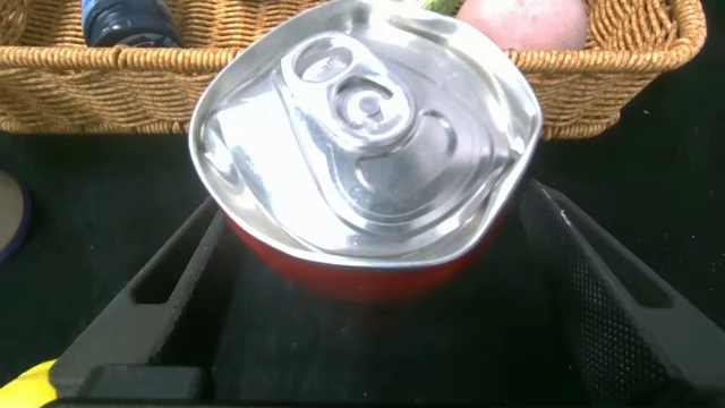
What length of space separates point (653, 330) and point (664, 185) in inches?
7.21

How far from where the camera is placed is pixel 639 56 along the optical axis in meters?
0.163

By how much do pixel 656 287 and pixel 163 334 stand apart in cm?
10.7

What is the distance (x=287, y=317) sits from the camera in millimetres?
187

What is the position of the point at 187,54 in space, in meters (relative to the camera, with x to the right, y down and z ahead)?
(-0.078, -0.069, 0.165)

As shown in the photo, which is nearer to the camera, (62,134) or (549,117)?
(549,117)

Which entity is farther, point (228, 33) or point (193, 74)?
point (228, 33)

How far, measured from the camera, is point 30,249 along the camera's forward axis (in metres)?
0.201

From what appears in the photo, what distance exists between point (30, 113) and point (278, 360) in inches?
7.77

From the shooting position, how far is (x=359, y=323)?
18.6 cm

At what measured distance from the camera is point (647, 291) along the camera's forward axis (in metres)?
0.083

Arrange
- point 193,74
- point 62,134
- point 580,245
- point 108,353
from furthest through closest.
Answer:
point 62,134, point 193,74, point 580,245, point 108,353

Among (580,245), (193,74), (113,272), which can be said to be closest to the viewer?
(580,245)

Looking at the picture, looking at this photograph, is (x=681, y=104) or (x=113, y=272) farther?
(x=681, y=104)

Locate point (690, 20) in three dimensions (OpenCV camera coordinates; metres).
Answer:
(0.152, -0.086, 0.168)

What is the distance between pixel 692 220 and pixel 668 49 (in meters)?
0.096

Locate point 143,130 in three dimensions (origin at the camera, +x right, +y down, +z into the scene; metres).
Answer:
(-0.132, -0.047, 0.223)

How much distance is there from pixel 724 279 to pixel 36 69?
0.359 meters

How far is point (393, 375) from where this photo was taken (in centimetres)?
17.7

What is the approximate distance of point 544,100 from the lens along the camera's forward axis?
7.37 inches

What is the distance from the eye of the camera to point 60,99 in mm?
196

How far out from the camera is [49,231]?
8.05 inches

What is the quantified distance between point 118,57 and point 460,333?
207 mm
